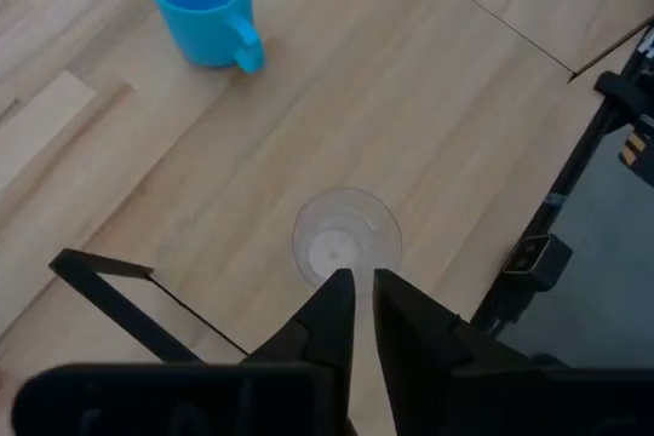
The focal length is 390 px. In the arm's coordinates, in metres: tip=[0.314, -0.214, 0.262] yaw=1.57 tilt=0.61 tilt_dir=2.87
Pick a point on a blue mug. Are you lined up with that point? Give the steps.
Blue mug: at (210, 23)
Where the gripper would land if it went straight down: (287, 307)
Gap right in the image ≈ -0.077 m
Gap up in the image ≈ 0.233 m
Image right, in the arm's axes = (cos(yaw), sin(yaw)) = (cos(1.57), sin(1.57)) = (0.001, 1.000)
Image up, in the arm's axes = (-sin(yaw), cos(yaw)) = (-1.000, 0.001)
Move = gap right × image right + gap up × image up = -0.077 × (0.001, 1.000) + 0.233 × (-1.000, 0.001) = (-0.233, -0.077) m
Target = tip + move = (0.314, -0.214) + (-0.233, -0.077) = (0.081, -0.291) m
Distance to move = √((-0.233)² + (-0.077)²) = 0.245 m
Lined up (within 0.02 m)? 0.245 ≥ 0.02, so no
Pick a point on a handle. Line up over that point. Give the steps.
Handle: at (250, 58)
Where the gripper would land if it went straight down: (287, 307)
Gap right in the image ≈ -0.043 m
Gap up in the image ≈ 0.217 m
Image right, in the arm's axes = (cos(yaw), sin(yaw)) = (cos(1.57), sin(1.57)) = (0.001, 1.000)
Image up, in the arm's axes = (-sin(yaw), cos(yaw)) = (-1.000, 0.001)
Move = gap right × image right + gap up × image up = -0.043 × (0.001, 1.000) + 0.217 × (-1.000, 0.001) = (-0.217, -0.043) m
Target = tip + move = (0.314, -0.214) + (-0.217, -0.043) = (0.097, -0.257) m
Distance to move = √((-0.217)² + (-0.043)²) = 0.221 m
Lined up already (within 0.02 m)? 0.221 ≥ 0.02, so no
